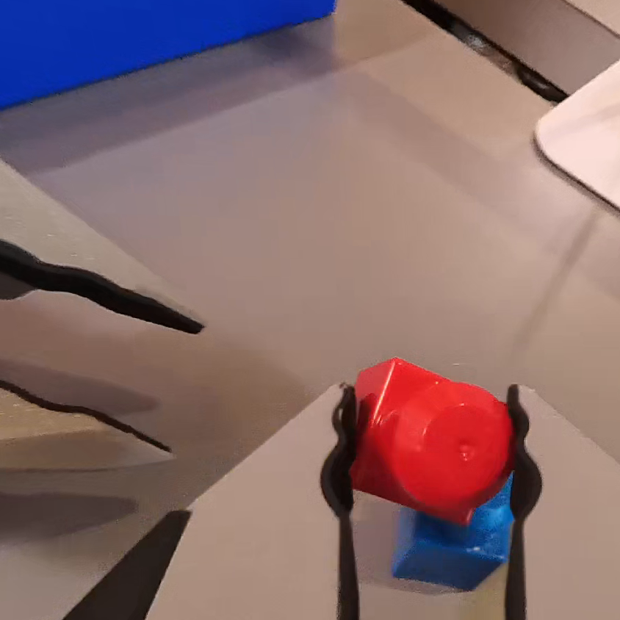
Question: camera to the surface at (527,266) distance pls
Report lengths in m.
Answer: About 0.296 m.

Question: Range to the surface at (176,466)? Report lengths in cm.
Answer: About 22.3 cm.

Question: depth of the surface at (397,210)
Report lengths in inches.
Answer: About 12.4 in.

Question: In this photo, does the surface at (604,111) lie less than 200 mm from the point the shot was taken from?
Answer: No.

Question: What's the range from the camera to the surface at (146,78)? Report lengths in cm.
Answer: About 36.5 cm.

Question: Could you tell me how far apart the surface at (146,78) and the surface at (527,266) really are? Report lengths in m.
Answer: About 0.219 m.

